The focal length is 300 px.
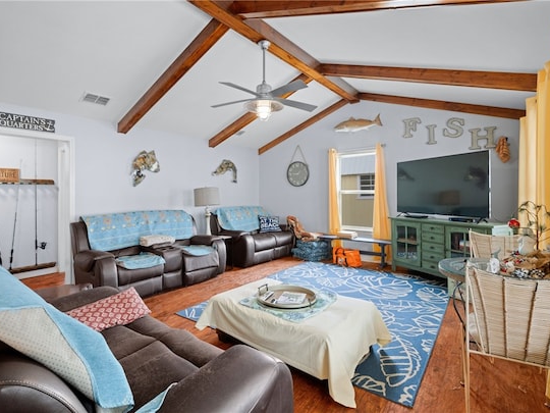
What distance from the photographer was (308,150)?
20.7ft

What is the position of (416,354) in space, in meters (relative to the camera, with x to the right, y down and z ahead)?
(1.09, 1.14, 2.35)

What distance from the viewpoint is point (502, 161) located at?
4171mm

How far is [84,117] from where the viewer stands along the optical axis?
4.12 m

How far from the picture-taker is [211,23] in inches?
121

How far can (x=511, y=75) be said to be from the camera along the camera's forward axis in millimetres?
3031

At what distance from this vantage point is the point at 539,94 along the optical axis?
261 centimetres

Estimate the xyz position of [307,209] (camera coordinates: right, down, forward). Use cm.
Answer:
(67, 6, 638)

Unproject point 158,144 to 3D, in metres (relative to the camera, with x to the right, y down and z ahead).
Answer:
(-1.98, -1.05, 4.99)

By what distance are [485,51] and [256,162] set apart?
487cm

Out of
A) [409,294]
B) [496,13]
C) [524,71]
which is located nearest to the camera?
[496,13]

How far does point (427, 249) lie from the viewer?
4.30m

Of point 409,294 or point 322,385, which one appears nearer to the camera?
point 322,385

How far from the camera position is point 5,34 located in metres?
2.64

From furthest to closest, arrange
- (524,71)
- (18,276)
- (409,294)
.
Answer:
(18,276) > (409,294) > (524,71)

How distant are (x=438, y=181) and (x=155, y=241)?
409cm

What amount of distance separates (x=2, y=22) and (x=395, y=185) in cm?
531

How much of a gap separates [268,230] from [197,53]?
11.9 feet

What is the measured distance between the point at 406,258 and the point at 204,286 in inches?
119

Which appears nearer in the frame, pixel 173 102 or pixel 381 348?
pixel 381 348

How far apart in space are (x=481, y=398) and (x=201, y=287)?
3.16m

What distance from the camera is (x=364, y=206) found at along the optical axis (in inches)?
231
